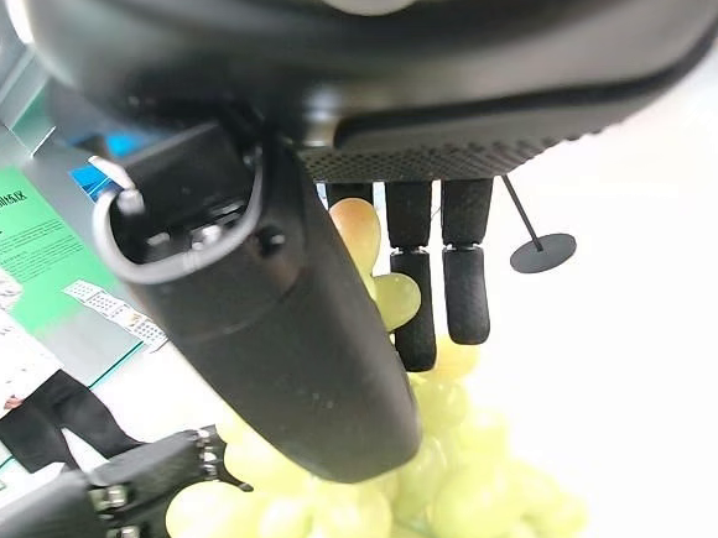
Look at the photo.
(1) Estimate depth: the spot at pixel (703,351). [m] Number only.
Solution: 0.809
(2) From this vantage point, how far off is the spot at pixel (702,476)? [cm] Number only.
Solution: 62.5
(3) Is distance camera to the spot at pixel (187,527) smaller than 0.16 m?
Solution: Yes
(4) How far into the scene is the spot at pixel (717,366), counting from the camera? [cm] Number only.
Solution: 76.5
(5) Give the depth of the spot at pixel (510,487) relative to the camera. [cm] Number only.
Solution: 10.2
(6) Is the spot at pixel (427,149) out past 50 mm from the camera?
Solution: Yes
